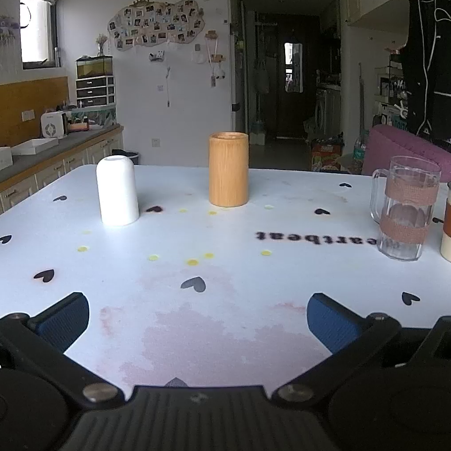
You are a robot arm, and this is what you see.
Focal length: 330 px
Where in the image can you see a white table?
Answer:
(243,307)
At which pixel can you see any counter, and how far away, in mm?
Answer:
(30,166), 1771 millimetres
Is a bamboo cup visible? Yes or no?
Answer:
yes
